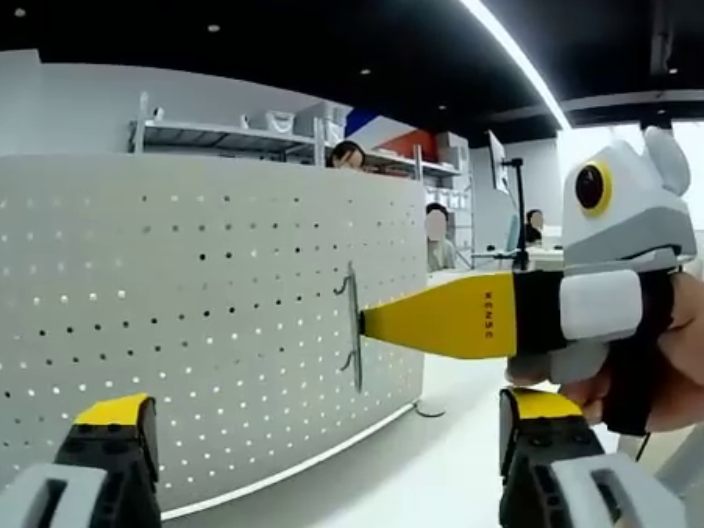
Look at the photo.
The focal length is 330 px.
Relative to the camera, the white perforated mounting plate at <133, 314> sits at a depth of 8.9 inches.
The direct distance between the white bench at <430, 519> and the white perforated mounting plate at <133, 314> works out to 13.9 inches.
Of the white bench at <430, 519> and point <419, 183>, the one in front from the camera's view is the white bench at <430, 519>.
